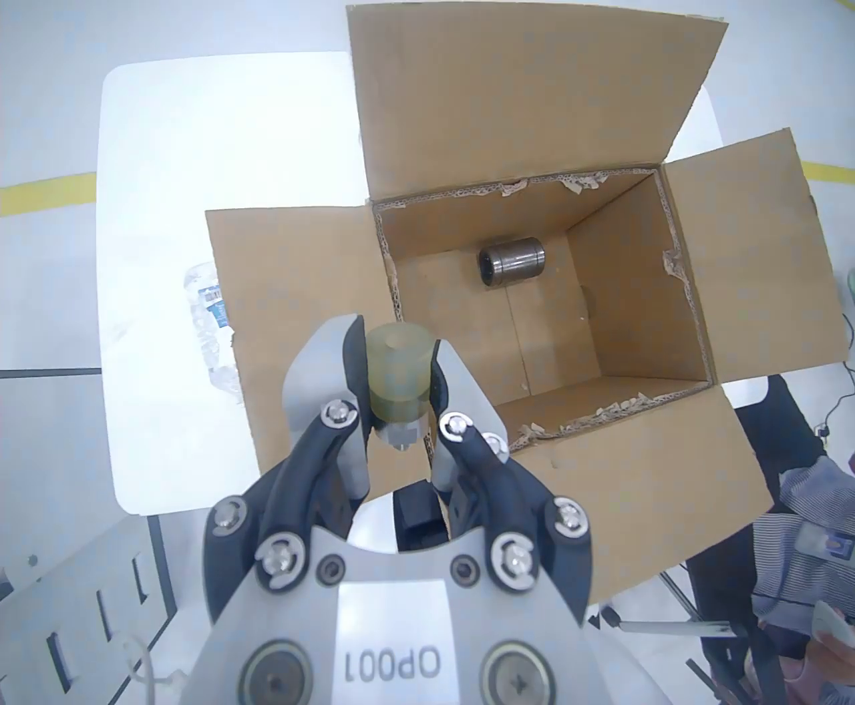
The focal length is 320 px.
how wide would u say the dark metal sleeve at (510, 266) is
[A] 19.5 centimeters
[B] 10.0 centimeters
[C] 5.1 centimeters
[C]
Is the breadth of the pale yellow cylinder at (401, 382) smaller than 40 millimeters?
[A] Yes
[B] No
[A]
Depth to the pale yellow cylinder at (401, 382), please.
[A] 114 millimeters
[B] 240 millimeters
[A]
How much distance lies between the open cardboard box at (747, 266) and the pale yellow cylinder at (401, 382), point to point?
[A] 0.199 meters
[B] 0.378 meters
[B]
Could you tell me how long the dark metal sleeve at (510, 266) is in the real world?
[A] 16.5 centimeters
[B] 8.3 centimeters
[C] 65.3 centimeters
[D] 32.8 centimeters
[B]
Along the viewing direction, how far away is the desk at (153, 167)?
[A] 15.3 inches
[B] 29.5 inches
[A]
